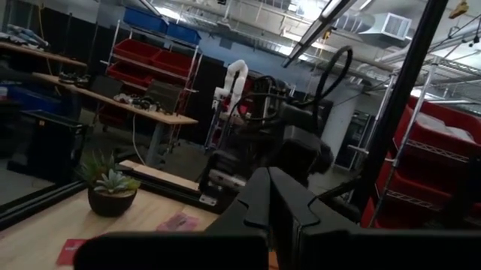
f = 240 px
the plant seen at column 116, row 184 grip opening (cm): 4
